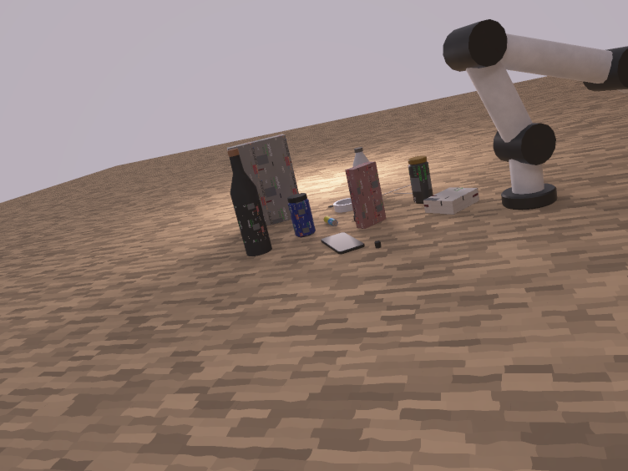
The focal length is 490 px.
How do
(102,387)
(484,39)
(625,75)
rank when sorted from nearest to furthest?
1. (102,387)
2. (484,39)
3. (625,75)

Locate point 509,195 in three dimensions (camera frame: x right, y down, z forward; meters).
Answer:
(0.510, -0.103, 1.286)

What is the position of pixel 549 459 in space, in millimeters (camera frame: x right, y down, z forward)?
(240, 229, 503)

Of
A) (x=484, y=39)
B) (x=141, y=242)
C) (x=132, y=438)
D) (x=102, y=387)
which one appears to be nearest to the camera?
(x=132, y=438)

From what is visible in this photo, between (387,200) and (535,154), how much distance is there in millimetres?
547

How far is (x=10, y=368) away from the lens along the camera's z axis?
3.323ft

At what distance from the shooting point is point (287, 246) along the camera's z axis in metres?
1.41

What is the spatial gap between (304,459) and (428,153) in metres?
1.98

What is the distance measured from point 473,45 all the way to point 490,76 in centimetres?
9.2

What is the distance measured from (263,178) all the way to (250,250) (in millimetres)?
351

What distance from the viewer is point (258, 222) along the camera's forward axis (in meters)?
1.37

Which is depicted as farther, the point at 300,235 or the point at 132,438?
the point at 300,235

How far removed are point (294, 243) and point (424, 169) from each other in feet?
1.50

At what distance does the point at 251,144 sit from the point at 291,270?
57.7 centimetres

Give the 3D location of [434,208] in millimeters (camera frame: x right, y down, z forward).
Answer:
(342, -77, 1397)

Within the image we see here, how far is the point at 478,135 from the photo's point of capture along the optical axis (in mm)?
2522

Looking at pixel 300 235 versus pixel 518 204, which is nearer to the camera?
pixel 518 204

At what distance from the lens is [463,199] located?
1.38 m

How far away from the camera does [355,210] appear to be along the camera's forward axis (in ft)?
4.63

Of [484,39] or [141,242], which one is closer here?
[484,39]

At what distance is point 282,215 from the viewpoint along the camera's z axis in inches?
66.68

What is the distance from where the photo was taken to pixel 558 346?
0.68 metres

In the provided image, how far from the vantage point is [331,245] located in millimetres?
1299
